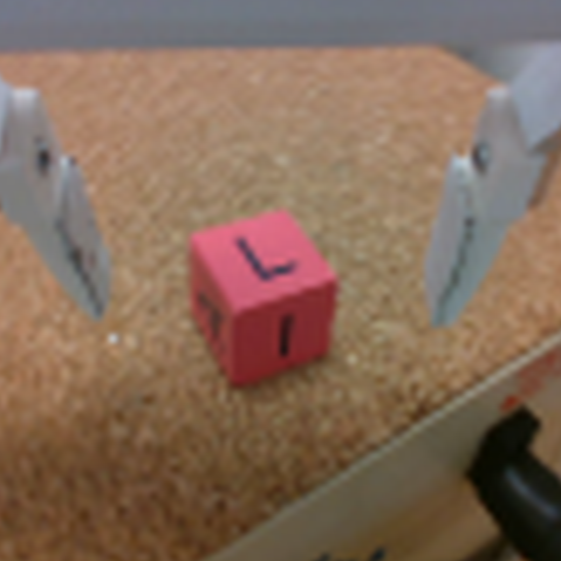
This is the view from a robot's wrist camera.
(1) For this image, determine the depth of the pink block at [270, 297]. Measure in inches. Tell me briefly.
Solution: Close to 8.0 inches.
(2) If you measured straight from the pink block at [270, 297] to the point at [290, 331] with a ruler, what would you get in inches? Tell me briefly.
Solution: ~0.7 inches
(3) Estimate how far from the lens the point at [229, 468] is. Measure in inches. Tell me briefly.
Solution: 8.0 inches from the camera.
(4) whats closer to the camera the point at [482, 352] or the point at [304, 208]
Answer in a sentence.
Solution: The point at [482, 352] is closer to the camera.
